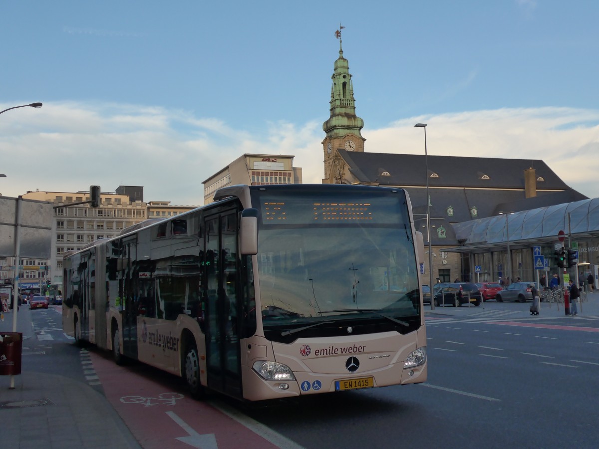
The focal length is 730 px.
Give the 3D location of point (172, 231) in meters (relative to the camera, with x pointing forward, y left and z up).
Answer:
(11.73, 2.03, -0.11)

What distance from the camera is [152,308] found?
13.0 meters

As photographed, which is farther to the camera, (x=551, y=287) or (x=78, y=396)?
(x=551, y=287)

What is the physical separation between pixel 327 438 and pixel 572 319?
83.8 ft

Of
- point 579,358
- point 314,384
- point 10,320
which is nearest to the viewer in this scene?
point 314,384

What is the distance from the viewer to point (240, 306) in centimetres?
873

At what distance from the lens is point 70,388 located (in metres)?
12.1

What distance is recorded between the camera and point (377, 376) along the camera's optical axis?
8750 mm

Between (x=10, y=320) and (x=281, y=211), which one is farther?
(x=10, y=320)

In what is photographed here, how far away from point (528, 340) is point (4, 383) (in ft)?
44.2

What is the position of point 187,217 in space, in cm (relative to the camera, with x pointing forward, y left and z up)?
(1102, 168, 10)

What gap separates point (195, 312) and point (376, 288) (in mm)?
2897

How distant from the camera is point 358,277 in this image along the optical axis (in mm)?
8820

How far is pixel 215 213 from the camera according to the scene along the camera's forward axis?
9.77 m

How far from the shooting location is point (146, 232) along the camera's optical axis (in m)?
13.5

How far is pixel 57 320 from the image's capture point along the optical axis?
45.5 metres

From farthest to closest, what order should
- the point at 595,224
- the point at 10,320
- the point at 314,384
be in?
the point at 595,224
the point at 10,320
the point at 314,384

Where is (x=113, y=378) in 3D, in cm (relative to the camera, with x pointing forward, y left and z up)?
(1397, 355, -294)

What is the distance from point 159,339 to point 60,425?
3737mm

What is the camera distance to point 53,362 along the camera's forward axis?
17.4 meters

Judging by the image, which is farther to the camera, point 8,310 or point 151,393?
point 8,310

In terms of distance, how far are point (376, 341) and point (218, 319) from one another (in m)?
2.08

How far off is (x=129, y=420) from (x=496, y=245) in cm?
6543
